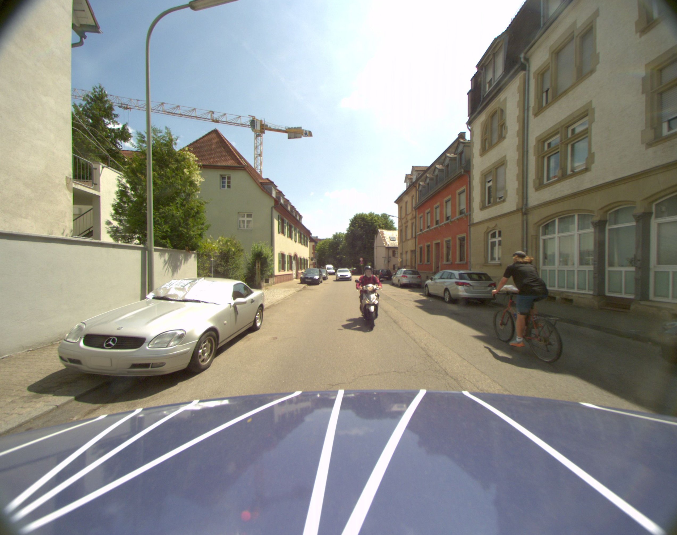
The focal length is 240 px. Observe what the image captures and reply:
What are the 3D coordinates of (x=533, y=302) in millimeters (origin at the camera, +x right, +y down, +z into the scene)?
(3104, 552, 3808)

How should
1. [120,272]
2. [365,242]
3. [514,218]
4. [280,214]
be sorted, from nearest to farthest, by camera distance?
1. [120,272]
2. [514,218]
3. [280,214]
4. [365,242]

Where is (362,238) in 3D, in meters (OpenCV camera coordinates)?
(5.27, -6.52, 54.64)

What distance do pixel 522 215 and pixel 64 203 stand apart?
1712cm

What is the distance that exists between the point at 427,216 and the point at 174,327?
24.6m

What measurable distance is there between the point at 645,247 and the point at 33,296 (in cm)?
1437

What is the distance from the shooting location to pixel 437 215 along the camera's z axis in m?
21.9

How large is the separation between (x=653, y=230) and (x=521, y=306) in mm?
6494

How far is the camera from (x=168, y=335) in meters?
3.39

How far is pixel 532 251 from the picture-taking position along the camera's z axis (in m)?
10.9

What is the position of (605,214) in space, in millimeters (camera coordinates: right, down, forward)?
(8806, -1758, 7893)

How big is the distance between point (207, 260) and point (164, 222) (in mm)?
2742

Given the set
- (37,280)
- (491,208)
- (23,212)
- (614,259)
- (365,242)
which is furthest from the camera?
(365,242)

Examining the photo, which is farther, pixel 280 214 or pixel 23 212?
pixel 280 214

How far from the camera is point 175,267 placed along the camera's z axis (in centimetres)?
788

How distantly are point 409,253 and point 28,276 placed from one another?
98.9 feet

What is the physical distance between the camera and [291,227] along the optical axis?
26730 millimetres

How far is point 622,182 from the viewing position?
7.34 m

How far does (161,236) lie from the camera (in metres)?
7.33

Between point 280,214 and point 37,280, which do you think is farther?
point 280,214

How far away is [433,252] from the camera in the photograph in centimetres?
2249

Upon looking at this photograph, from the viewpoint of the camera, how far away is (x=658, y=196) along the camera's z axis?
6.48m
